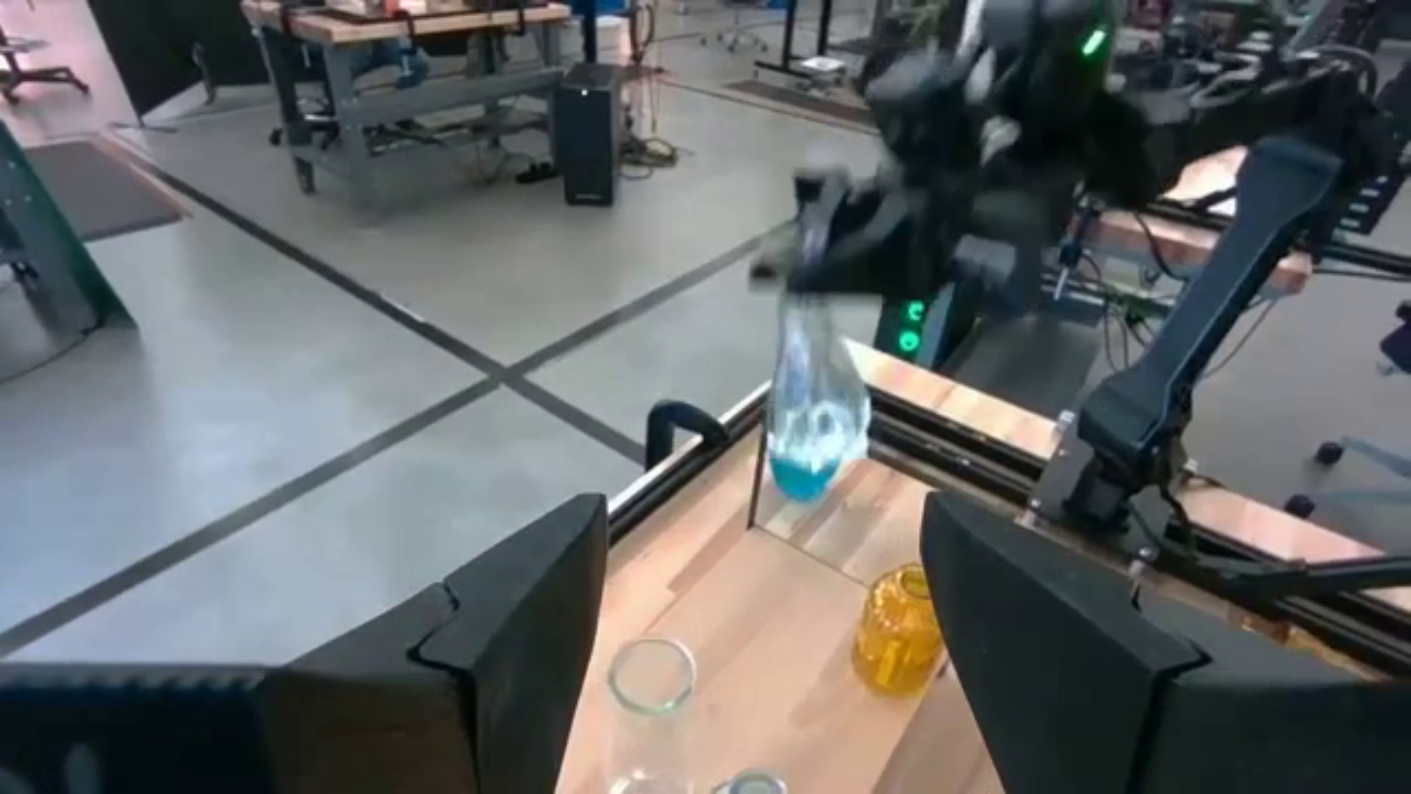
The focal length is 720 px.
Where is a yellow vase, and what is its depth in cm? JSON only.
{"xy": [898, 649], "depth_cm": 50.2}
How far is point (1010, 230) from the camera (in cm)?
32.9
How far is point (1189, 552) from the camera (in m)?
0.695
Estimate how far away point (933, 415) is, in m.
0.866
